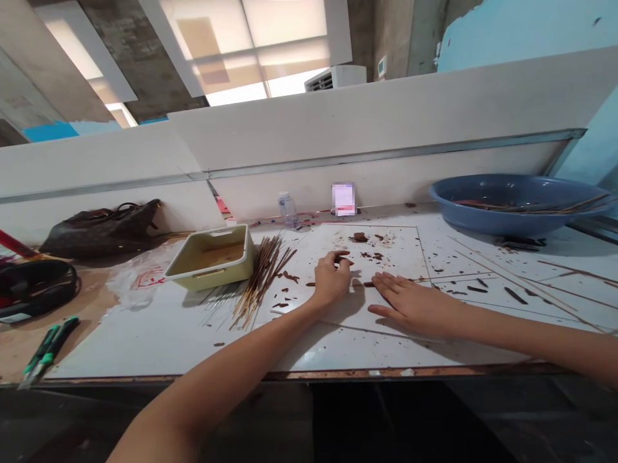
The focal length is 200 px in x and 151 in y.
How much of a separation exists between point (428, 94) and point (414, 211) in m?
0.477

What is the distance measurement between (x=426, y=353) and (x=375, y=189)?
0.690 metres

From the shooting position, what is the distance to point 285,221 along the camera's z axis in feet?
2.472

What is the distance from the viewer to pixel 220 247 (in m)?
0.677

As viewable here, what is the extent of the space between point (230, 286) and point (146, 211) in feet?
2.034

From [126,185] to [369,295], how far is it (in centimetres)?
102.3

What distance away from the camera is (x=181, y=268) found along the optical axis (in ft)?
2.037

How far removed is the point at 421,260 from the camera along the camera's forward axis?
49.8 cm

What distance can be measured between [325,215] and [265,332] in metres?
0.629

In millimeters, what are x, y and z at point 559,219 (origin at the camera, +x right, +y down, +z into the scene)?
(661, -44, 505)

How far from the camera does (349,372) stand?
0.300 m

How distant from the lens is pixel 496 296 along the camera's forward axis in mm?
380

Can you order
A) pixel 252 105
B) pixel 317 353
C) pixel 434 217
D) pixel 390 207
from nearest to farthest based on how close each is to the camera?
1. pixel 317 353
2. pixel 252 105
3. pixel 434 217
4. pixel 390 207

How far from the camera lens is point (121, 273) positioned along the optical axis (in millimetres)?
554

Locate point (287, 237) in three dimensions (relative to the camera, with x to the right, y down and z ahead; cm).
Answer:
(-7.5, 2.8, 71.4)

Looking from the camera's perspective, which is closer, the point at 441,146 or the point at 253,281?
the point at 253,281

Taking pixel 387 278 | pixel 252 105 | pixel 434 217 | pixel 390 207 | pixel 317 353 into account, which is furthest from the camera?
pixel 390 207

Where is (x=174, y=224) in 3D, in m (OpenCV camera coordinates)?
(-0.623, -0.044, 0.945)

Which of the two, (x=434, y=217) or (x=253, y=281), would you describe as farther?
(x=434, y=217)

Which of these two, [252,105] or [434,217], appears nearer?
[252,105]

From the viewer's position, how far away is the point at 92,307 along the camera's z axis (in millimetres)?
563

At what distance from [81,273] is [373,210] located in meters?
1.147

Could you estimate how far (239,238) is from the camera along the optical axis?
69.3cm
